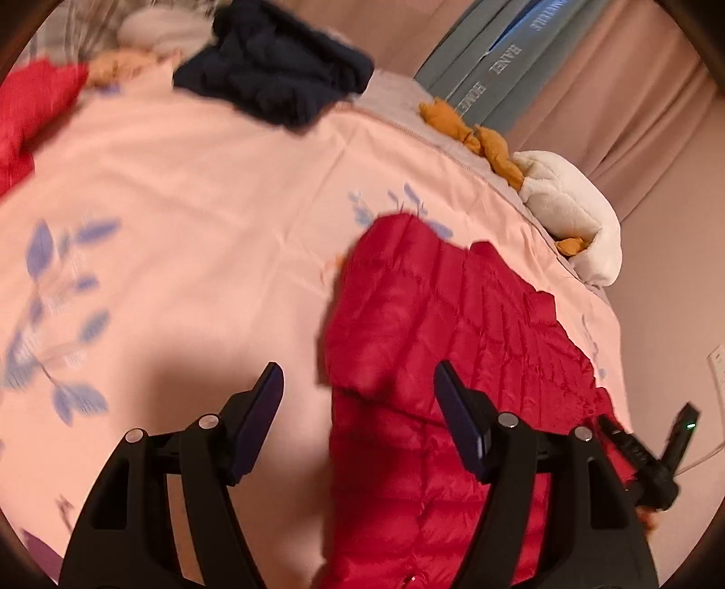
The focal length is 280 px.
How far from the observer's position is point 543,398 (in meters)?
0.21

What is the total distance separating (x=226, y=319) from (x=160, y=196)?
129 mm

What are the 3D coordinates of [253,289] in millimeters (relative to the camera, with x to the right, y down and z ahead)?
(-71, -4, 179)

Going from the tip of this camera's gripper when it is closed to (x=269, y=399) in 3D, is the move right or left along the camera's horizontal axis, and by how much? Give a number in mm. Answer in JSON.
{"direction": "left", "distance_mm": 32}

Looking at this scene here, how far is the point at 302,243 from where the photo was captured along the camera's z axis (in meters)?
0.23

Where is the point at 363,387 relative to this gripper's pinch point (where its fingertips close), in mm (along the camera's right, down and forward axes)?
(2, 15, 15)

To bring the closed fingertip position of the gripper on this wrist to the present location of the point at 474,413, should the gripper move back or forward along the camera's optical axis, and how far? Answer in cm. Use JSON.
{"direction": "back", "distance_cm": 5.4}

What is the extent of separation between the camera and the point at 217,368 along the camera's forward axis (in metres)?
0.14

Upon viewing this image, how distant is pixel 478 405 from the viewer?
0.08 metres

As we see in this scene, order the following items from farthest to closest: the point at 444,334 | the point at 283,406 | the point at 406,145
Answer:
1. the point at 406,145
2. the point at 444,334
3. the point at 283,406

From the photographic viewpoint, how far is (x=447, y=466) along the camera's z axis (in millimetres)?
145

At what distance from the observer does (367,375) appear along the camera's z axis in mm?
148

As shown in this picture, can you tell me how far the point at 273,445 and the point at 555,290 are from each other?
2.224ft

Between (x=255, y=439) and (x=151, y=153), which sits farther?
(x=151, y=153)

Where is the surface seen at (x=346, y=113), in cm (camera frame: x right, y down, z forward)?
(-2.3, -31.7, 41.5)

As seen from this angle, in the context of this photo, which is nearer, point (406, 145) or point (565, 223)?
point (406, 145)

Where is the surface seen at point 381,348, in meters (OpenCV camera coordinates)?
(0.013, 0.030, 0.158)

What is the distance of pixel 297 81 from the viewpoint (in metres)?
0.32

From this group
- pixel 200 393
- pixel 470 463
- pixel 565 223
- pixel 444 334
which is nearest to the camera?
pixel 470 463

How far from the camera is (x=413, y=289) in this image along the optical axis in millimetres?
187

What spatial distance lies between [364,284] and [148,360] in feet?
0.47

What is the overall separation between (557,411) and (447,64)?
1218 mm

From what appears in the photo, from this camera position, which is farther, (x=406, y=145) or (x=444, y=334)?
(x=406, y=145)

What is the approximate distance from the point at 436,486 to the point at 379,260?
15.4 centimetres

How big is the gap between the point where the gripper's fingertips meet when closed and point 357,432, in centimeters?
4.4

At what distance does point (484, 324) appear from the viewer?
217 mm
